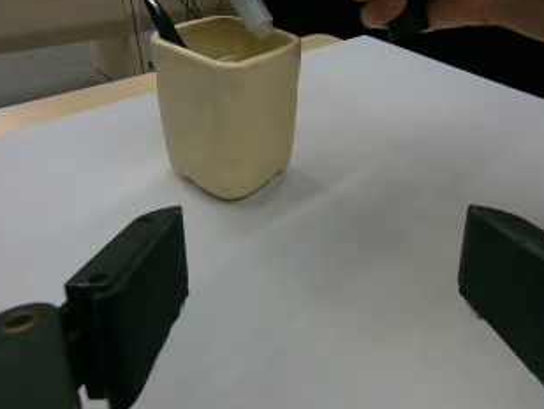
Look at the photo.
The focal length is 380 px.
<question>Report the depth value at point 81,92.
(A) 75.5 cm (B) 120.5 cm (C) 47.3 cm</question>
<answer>(C)</answer>
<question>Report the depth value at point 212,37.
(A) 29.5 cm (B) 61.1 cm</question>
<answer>(A)</answer>
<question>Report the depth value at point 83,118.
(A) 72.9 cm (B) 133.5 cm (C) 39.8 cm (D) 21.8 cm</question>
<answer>(C)</answer>
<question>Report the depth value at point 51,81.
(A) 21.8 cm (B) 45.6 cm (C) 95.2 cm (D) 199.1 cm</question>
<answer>(D)</answer>
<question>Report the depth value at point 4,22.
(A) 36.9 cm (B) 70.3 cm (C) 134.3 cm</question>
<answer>(C)</answer>
